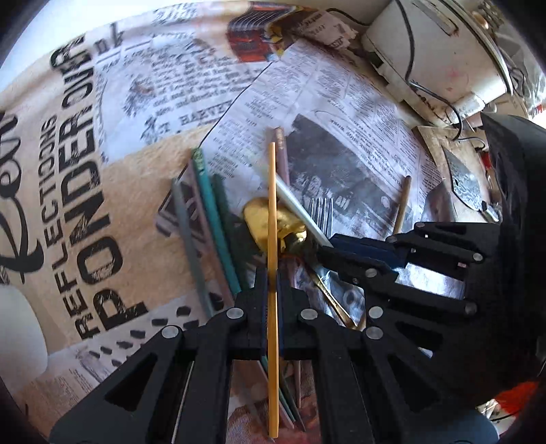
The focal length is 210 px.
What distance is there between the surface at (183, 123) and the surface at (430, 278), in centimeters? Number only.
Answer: 31.3
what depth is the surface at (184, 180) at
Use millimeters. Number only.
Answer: 136
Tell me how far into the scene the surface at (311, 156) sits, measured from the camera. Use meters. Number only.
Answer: 0.172
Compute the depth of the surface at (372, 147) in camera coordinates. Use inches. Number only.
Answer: 7.9
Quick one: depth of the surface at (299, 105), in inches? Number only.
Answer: 7.2
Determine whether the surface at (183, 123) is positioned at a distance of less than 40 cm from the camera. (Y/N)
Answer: Y
